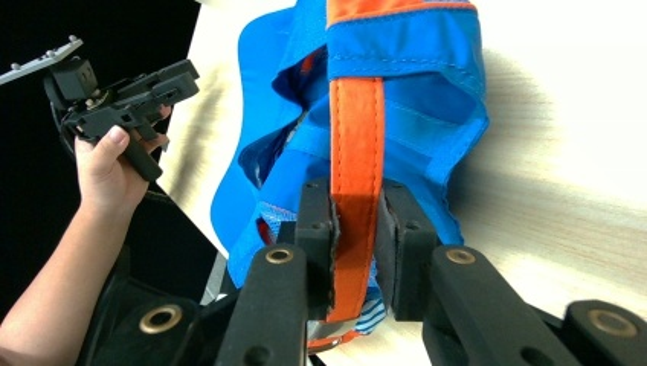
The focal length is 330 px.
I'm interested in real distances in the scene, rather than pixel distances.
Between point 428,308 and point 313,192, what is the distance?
0.140ft

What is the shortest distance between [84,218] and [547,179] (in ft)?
1.44

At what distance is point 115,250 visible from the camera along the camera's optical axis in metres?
0.41

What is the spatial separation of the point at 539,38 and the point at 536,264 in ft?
0.27

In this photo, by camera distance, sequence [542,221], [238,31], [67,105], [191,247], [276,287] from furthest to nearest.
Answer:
[191,247]
[238,31]
[67,105]
[542,221]
[276,287]

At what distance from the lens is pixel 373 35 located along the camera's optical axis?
0.276 ft

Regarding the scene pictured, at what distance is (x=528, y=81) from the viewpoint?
0.404 ft

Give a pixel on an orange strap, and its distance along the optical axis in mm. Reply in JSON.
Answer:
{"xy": [356, 160], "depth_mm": 91}

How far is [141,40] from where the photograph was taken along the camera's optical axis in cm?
104.1

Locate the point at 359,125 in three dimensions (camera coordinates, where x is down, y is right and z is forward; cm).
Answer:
(-1.5, 1.0, 8.8)

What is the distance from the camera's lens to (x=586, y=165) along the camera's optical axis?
0.342ft

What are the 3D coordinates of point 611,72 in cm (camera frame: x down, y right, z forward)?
(-3.5, 9.1, 10.4)

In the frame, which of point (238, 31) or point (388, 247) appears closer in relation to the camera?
point (388, 247)

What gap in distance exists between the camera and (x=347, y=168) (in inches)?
3.61

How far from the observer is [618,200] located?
0.10 m

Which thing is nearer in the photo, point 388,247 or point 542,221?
point 388,247

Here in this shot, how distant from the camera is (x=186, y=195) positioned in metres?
0.41

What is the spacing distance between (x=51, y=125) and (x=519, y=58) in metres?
1.24
